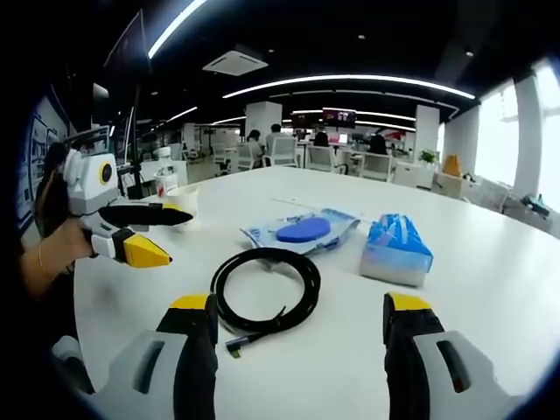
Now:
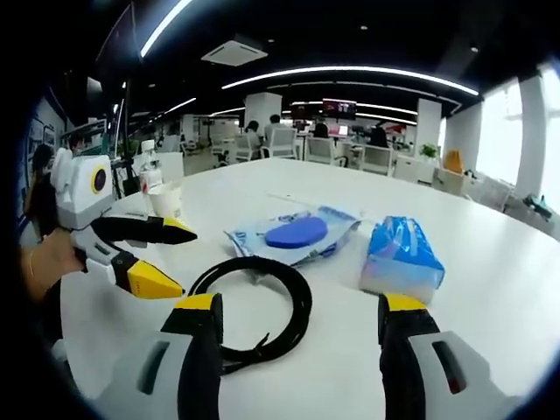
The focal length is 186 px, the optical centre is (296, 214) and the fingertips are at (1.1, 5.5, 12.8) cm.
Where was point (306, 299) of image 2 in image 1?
[315, 279]
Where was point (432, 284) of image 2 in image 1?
[423, 268]
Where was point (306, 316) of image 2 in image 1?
[316, 292]
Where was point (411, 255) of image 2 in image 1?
[402, 243]
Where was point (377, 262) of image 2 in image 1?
[374, 250]
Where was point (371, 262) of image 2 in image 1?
[368, 250]
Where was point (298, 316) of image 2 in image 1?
[310, 291]
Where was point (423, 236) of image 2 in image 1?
[414, 229]
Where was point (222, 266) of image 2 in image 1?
[241, 256]
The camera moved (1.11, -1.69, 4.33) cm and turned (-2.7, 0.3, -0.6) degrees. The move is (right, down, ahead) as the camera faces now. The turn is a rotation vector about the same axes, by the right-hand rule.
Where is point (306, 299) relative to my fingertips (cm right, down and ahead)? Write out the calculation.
Match in image 1: (315, 279)
Lens distortion: too large to triangulate
Depth: about 16.7 cm
Right of the camera: about 1.0 cm
Down from the camera: about 8.4 cm
Offset = (right, down, depth) - fingertips = (1.0, 8.4, 16.7) - (1.1, 5.5, 12.8) = (-0.1, 2.9, 3.9) cm
Between the fingers? no
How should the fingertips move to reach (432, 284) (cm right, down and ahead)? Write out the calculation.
Match in image 1: (423, 268)
Lens distortion: too large to triangulate
Depth: about 16.6 cm
Right of the camera: about 16.4 cm
Down from the camera: about 8.5 cm
Offset = (right, down, depth) - fingertips = (16.4, 8.5, 16.6) - (1.1, 5.5, 12.8) = (15.3, 3.0, 3.8) cm
Between the fingers? no
